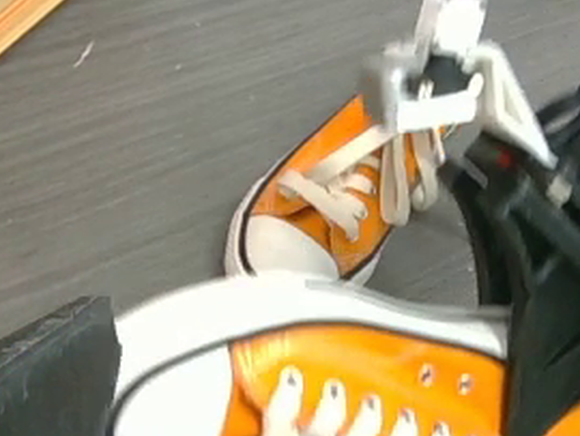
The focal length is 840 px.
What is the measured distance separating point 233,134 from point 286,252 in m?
0.120

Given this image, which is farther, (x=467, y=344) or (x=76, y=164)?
(x=76, y=164)

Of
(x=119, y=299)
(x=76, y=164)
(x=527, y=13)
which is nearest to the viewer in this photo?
(x=119, y=299)

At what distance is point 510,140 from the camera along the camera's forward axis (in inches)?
12.86

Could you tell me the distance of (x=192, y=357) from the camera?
0.983 feet

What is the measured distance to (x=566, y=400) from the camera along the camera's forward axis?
0.339 metres

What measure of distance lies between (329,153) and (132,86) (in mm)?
152

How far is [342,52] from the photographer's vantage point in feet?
2.050

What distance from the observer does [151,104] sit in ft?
1.861

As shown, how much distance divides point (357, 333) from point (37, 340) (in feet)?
0.674

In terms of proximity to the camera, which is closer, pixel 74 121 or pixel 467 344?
pixel 467 344

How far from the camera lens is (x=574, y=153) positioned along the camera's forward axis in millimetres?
333

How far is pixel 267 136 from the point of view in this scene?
0.573 m

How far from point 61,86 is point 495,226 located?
34.2 centimetres

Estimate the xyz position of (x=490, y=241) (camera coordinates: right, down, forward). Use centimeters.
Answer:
(8.6, 1.0, 35.4)

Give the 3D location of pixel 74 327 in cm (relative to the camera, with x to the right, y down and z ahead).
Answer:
(-3.3, 1.7, 13.3)

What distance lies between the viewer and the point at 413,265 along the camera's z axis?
54.7 cm

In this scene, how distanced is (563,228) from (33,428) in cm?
23.9

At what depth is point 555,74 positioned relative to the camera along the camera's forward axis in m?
0.663

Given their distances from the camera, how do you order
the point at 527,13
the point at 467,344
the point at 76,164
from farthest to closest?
the point at 527,13 > the point at 76,164 > the point at 467,344

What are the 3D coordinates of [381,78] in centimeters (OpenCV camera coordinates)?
(3.4, -5.2, 31.2)

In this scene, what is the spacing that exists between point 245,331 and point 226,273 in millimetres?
200
